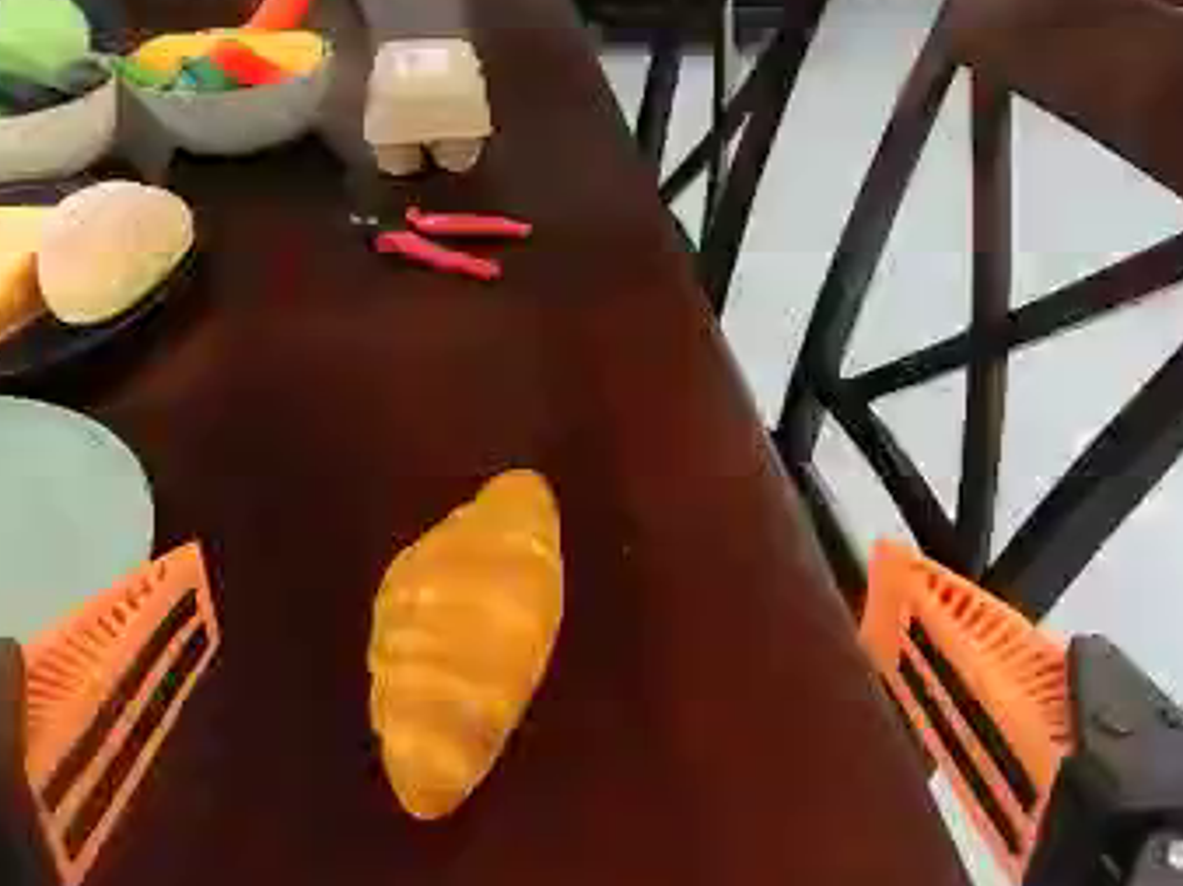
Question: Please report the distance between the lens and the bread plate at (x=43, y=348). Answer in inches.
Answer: Approximately 17.6 in.

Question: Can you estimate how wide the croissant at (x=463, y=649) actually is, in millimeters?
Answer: That'd be about 63 mm.

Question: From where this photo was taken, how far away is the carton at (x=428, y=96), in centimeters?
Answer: 59.8 cm.

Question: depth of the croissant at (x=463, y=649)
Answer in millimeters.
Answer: Close to 273 mm.

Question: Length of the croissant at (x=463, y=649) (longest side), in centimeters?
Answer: Roughly 10.6 cm at its longest.

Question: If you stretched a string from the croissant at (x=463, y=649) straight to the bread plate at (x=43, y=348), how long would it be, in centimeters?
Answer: 31.7 cm

